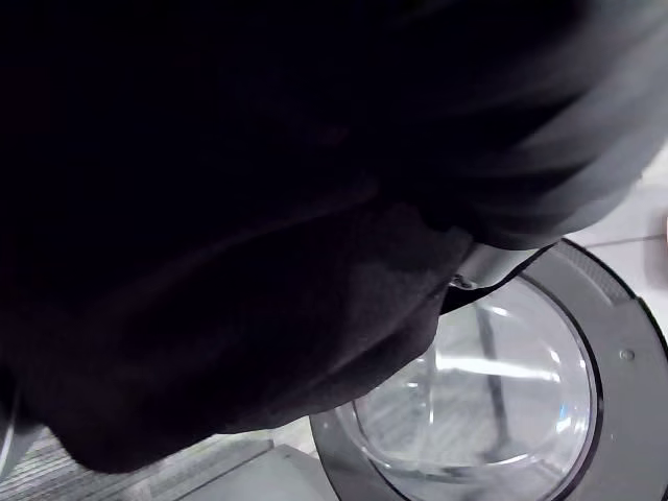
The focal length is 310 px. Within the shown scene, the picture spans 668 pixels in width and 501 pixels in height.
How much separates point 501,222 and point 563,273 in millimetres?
301

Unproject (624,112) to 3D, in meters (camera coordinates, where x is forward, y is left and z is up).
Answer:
(0.060, -0.054, 0.028)

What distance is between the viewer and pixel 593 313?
31.0 centimetres

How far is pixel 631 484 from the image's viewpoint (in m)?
0.264

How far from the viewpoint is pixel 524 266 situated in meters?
0.122

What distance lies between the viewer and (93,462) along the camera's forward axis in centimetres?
5.7

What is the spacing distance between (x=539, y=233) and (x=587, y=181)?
0.017 meters

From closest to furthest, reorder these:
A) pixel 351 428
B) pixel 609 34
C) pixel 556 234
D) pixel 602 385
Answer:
1. pixel 609 34
2. pixel 556 234
3. pixel 602 385
4. pixel 351 428

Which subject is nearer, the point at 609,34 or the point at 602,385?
the point at 609,34

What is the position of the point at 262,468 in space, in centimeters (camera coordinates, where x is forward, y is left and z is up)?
(63.0, 15.8, -41.6)

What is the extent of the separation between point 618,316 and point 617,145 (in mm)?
312

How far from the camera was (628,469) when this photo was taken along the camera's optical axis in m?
0.272

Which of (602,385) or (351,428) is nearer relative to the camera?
(602,385)

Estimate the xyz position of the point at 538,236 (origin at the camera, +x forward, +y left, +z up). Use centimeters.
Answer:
(8.7, -5.4, 0.6)

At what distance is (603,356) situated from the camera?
304mm

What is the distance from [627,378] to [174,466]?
68.6 centimetres

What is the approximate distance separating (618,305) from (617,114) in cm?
32.0

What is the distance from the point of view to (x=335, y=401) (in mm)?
109

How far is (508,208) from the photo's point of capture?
7.0 cm

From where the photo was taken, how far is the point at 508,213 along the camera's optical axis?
72 mm

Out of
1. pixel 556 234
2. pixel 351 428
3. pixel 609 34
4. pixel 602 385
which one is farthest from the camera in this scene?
pixel 351 428

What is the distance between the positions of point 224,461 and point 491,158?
0.747 metres

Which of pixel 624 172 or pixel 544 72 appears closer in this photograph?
pixel 544 72
